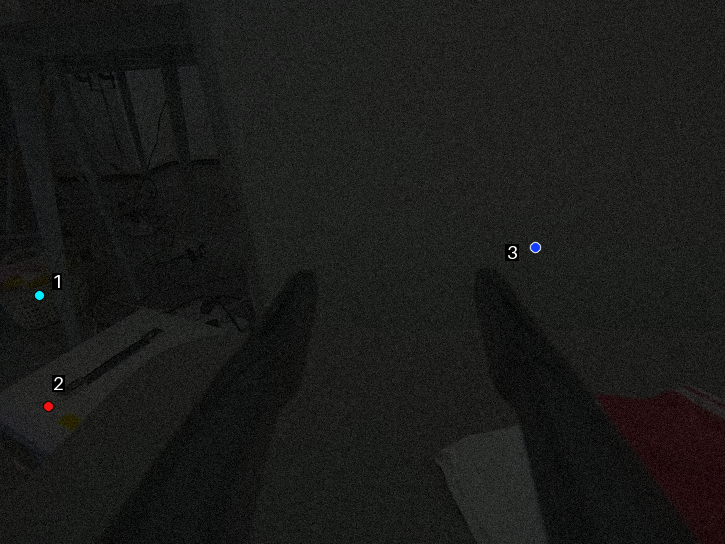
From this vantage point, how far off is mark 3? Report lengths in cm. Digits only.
58.1
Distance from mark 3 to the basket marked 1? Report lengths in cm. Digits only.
126.9
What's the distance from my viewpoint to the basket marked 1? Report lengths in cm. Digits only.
111.6
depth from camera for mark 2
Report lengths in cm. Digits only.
64.4
